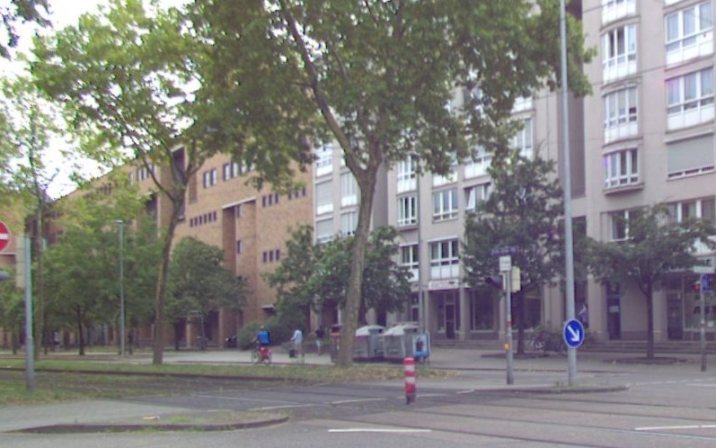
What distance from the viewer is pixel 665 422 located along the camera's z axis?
1279 centimetres

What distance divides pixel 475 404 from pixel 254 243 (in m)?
61.6

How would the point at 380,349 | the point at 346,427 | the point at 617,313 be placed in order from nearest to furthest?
1. the point at 346,427
2. the point at 380,349
3. the point at 617,313

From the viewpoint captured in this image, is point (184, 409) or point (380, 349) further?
point (380, 349)

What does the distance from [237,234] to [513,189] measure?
4375 cm

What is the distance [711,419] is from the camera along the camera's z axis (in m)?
12.8

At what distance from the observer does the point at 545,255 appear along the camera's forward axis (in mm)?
37216

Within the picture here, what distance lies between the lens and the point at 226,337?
8149 cm

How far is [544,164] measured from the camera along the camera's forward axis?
44.7 metres

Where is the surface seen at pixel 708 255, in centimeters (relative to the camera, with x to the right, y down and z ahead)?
(1455, 119, 3573)

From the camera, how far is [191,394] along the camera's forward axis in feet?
75.4

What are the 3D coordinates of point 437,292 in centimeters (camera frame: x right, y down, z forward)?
(473, 392, 5257)

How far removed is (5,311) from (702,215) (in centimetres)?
5331

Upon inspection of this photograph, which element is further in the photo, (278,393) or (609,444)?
(278,393)

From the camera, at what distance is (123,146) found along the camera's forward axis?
41977 millimetres

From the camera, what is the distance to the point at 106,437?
13379mm

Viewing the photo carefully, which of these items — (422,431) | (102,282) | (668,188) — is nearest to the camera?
(422,431)

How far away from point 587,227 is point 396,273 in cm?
1213

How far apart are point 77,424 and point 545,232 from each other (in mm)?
25520

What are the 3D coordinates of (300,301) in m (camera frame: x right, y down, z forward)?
(-3.34, 4.63, 55.29)

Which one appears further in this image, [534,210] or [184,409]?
[534,210]

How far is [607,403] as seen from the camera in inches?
629

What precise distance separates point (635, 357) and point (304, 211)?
3530 cm
